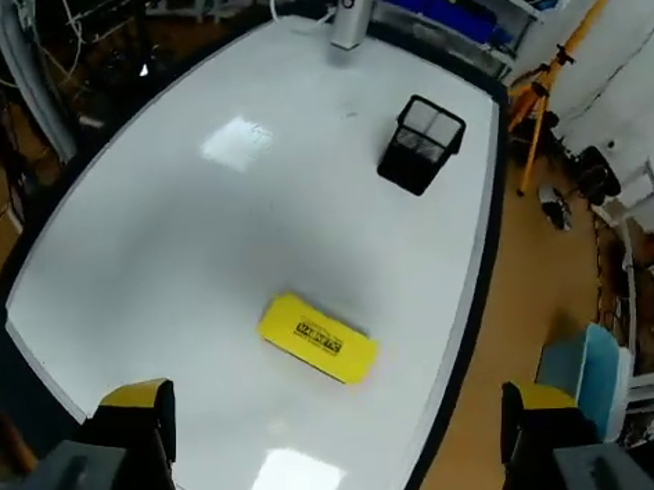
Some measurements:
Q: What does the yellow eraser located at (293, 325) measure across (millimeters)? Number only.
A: 47
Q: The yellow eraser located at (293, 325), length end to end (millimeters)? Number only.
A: 111
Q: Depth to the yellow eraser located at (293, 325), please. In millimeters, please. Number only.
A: 270
